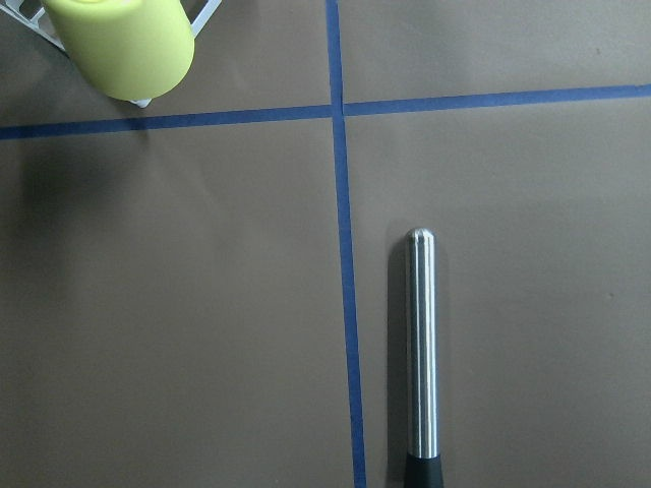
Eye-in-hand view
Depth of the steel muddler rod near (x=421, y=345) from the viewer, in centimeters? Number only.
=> 36.7
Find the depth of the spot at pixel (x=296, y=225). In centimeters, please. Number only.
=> 37.2
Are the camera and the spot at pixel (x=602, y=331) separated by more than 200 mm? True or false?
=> True
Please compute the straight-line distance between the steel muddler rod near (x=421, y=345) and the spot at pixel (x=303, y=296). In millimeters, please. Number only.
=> 99
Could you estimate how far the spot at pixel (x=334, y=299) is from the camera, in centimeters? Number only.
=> 37.3
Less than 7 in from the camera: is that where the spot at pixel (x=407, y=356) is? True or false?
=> False
